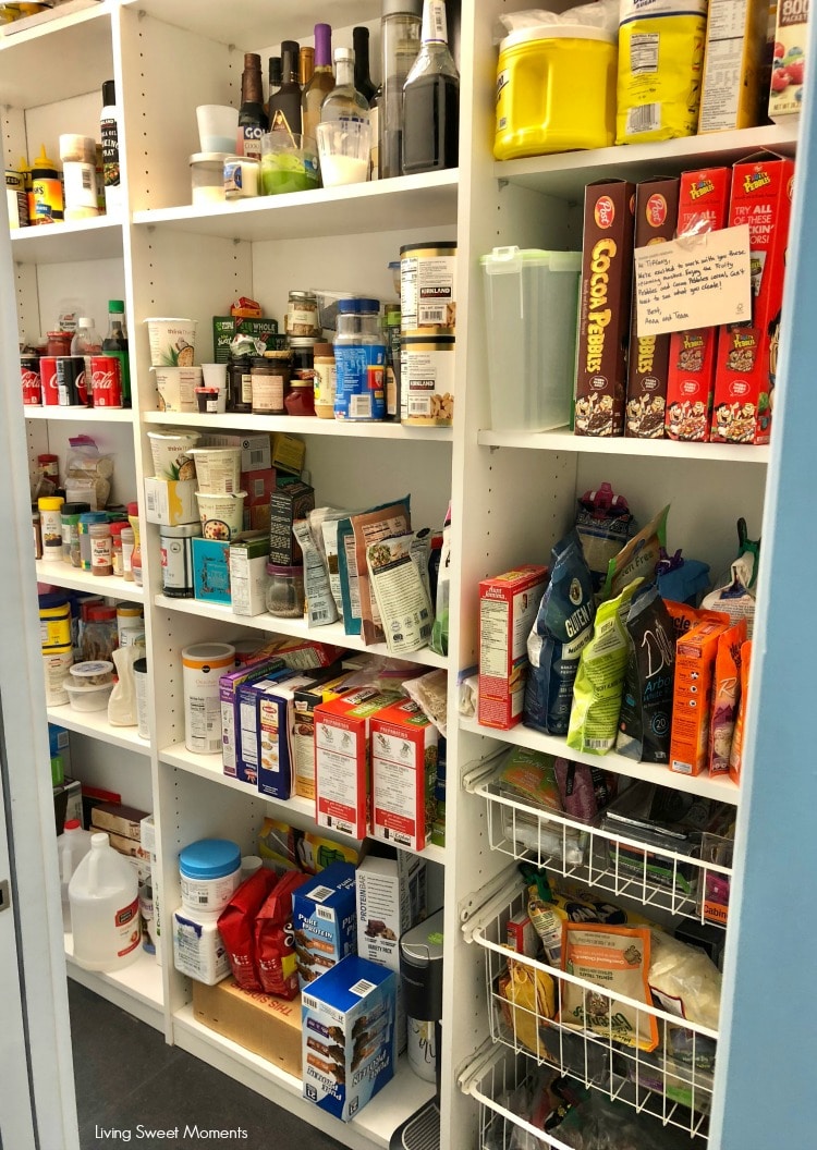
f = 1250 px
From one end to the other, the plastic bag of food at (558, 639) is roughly 0.23 m.
